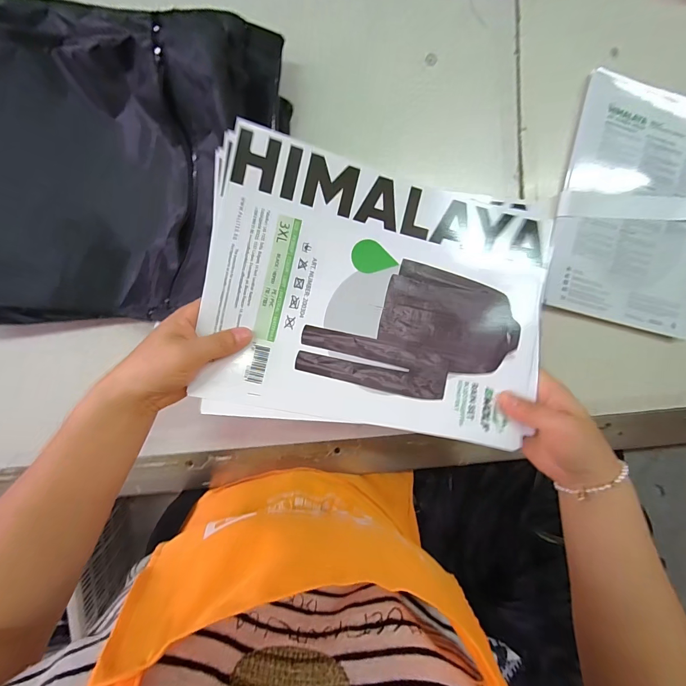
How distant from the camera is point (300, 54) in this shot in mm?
417

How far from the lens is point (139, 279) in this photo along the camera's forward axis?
0.401 metres

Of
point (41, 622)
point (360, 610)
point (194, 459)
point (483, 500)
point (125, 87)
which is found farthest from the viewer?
point (483, 500)

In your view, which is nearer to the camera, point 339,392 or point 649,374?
point 339,392

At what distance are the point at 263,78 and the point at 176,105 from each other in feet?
0.308

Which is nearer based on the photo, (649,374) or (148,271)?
(148,271)

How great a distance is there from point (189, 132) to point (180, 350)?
244mm

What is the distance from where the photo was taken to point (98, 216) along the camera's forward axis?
0.404 meters

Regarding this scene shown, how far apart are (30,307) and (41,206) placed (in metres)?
0.111

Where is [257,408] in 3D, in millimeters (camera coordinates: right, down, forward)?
(-71, 55, 300)

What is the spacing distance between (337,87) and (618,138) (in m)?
0.358

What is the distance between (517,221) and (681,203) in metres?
0.319

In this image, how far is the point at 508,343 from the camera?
31.6 centimetres

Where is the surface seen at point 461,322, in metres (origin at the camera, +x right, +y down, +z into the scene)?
(0.105, -0.018, 0.318)

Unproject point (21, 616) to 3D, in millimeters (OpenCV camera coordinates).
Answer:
(-216, 184, 242)

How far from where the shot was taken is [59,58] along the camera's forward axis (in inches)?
14.66

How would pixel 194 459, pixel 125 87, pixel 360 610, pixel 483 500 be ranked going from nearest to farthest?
1. pixel 360 610
2. pixel 125 87
3. pixel 194 459
4. pixel 483 500

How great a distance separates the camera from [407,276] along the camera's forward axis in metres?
0.317

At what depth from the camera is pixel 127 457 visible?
29.6 centimetres

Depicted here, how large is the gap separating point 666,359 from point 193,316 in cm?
60.1

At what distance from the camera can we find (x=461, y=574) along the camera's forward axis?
0.916m

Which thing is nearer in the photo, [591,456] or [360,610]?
[360,610]

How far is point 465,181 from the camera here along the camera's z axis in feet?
1.463
